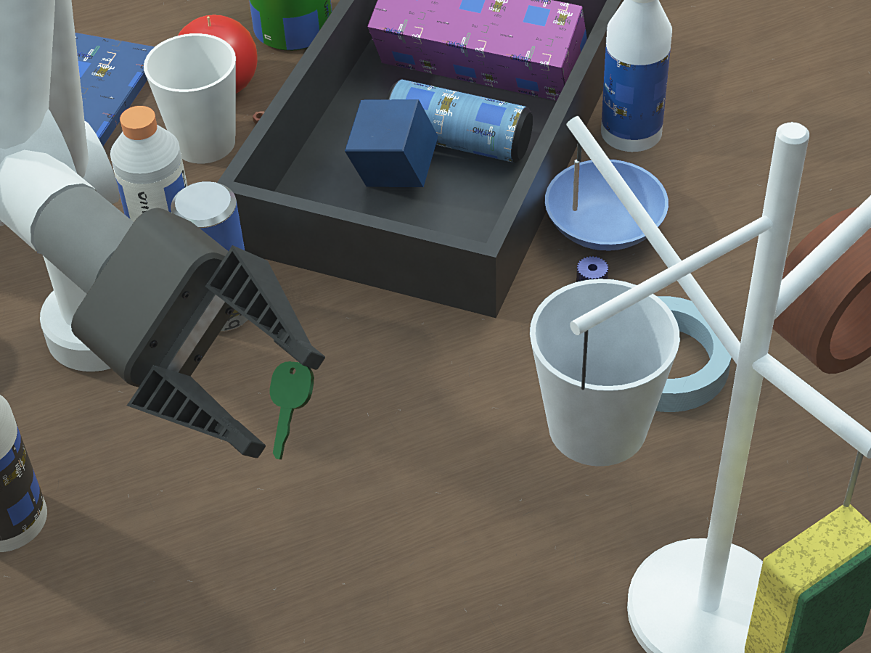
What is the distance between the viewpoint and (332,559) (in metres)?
1.210

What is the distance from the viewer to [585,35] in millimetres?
1549

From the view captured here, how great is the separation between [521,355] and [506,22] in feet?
1.173

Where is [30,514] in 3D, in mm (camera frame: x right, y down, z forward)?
(-310, 143, 1214)

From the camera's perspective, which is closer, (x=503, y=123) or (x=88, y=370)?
(x=88, y=370)

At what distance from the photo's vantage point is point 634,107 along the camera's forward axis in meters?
1.466

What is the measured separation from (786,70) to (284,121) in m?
0.507

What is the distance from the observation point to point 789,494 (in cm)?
123.8

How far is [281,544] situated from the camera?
1.221 metres

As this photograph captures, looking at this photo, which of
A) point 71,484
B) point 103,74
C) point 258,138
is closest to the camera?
point 71,484

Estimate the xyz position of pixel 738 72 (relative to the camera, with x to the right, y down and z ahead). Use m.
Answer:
(0.301, -0.252, 1.579)

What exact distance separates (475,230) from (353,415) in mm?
234

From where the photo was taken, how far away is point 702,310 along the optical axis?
96.8 centimetres

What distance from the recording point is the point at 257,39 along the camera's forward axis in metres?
1.639

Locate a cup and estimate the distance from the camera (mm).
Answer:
(198, 108), 1452 mm

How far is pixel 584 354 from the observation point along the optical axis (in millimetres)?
827

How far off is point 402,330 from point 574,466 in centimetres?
20.3

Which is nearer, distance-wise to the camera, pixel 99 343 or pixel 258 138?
pixel 99 343
